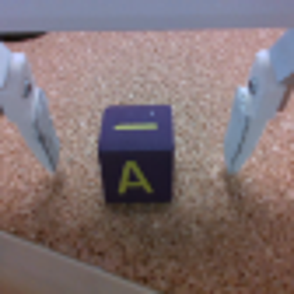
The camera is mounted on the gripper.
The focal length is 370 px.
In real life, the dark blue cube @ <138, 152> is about 0.046 meters long.
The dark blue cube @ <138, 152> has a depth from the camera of 0.162 meters.
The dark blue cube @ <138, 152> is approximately 0.032 meters in width.
